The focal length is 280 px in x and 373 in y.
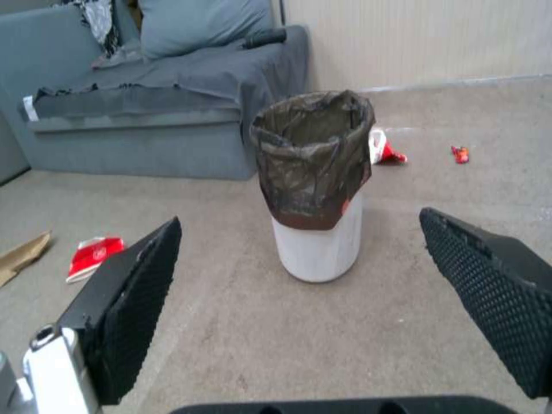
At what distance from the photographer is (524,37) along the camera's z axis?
3.994 feet

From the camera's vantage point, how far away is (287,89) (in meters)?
1.168

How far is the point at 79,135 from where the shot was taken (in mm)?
1260

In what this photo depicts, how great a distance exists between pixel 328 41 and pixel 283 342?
130.7 cm

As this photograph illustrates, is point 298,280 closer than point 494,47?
Yes

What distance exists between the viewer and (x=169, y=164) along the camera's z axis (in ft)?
3.732

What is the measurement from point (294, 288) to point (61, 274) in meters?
0.681

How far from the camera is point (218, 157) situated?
3.382 ft

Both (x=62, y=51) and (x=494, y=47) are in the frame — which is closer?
(x=494, y=47)

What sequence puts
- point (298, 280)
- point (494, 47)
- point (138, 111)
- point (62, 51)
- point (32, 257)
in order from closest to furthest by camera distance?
1. point (298, 280)
2. point (32, 257)
3. point (138, 111)
4. point (494, 47)
5. point (62, 51)

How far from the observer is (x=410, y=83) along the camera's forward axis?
144.3cm

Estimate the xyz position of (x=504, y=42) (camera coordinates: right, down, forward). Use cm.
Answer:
(103.8, -56.7, 124.7)

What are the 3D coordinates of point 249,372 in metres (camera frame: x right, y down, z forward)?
(-0.044, 0.223, 0.519)

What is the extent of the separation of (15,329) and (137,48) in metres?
1.312

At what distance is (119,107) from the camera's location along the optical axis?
1.046m

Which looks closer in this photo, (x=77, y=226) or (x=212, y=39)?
(x=77, y=226)

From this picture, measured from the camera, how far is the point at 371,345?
51.3cm

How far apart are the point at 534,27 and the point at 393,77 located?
0.565 meters

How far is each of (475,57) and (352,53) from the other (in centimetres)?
56.4

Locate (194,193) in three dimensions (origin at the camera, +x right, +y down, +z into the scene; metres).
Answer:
(-0.287, -0.047, 1.023)

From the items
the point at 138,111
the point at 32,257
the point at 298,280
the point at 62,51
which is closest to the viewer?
the point at 298,280

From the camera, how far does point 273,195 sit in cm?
56.5

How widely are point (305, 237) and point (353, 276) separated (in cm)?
14.4
